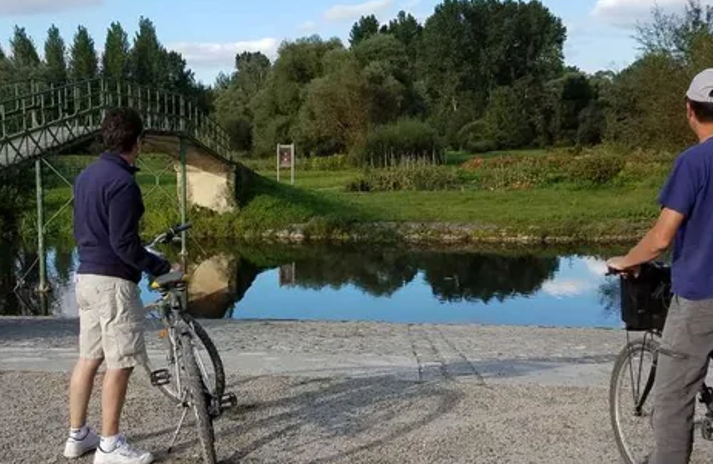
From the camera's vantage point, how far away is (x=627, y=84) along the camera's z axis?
5216 centimetres

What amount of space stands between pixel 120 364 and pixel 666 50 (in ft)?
139

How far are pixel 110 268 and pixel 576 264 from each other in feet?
79.1

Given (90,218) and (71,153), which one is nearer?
(90,218)

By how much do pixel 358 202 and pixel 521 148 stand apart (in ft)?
115

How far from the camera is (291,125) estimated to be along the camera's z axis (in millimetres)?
61965

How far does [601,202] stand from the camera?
3561 centimetres

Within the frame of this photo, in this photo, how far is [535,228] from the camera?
3196 cm

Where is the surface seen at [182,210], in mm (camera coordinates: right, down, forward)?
(-6498, -806, 31820)

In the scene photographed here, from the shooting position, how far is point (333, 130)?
5858cm

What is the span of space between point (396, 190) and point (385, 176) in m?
1.38

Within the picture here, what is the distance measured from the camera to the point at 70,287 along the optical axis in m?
24.6

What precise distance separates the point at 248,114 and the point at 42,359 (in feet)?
209

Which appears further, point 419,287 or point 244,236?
point 244,236

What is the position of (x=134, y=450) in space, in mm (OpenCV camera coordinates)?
(-1185, 1168, 4559)

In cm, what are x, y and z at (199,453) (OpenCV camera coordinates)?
(-88, 124, 480)

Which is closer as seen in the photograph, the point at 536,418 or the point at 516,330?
the point at 536,418

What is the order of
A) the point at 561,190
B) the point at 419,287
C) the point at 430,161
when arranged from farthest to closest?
1. the point at 430,161
2. the point at 561,190
3. the point at 419,287

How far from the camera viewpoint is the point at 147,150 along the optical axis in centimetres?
3022

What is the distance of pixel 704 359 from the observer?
3.75 meters

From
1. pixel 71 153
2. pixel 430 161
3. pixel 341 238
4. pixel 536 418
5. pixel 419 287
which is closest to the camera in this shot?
pixel 536 418

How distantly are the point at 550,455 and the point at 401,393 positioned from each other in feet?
4.69

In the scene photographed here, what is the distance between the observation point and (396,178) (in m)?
44.2
